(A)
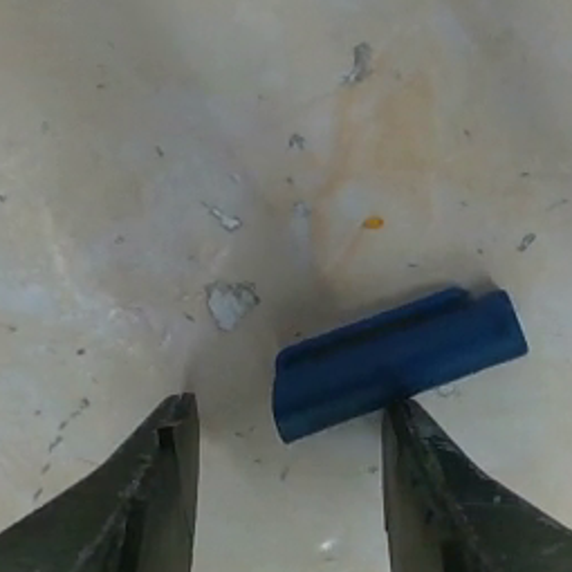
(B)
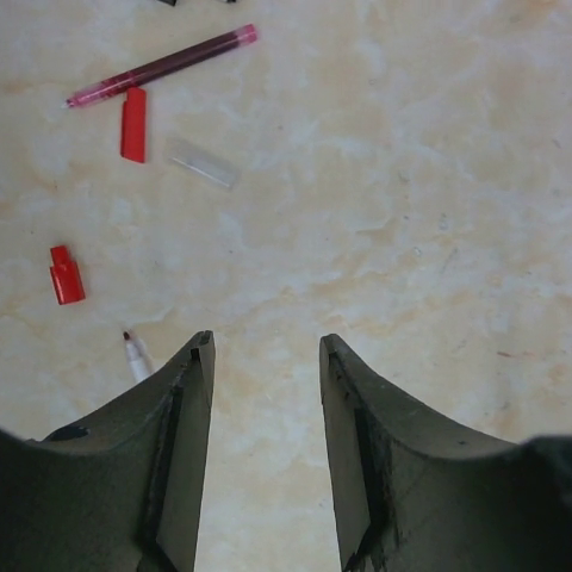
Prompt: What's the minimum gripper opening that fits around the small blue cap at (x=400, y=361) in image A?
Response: ~14 millimeters

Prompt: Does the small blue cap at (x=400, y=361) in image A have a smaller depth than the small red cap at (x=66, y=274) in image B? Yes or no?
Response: yes

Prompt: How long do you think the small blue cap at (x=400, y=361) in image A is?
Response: ~41 millimeters

